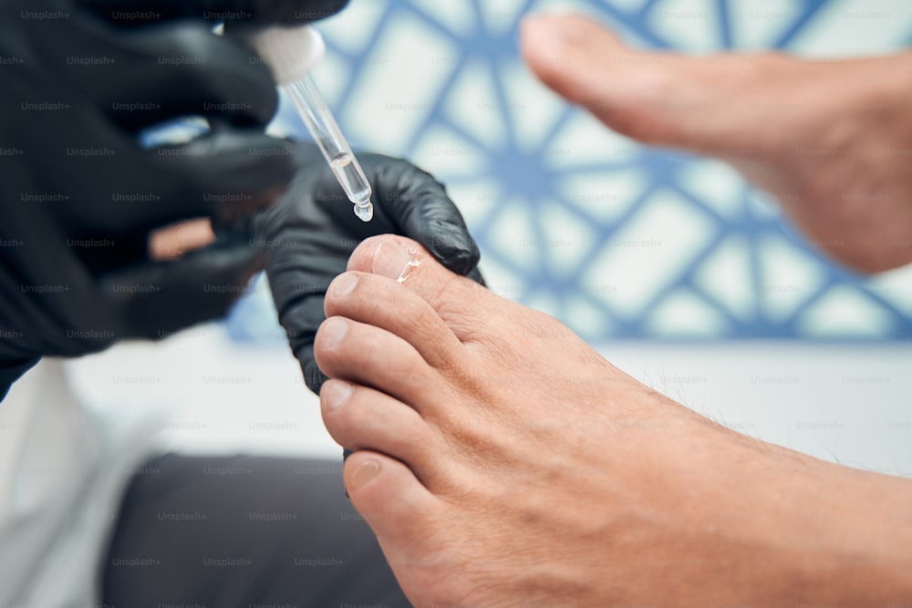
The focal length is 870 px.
**How far does pixel (103, 92) lie from the point of view of this shot?**
0.286 meters

**Taking 0.2 meters as the threshold, is the pipette glass tube seen at (331, 144) beyond it from the camera? Yes or no?**
yes

**Which one's further back, pixel (119, 513) or the glass dropper pipette seen at (312, 104)?**
pixel (119, 513)

**In three-dimensional space, how far apart are the glass dropper pipette seen at (312, 104) and the pipette glass tube seen at (331, 144)?**
0.020 meters

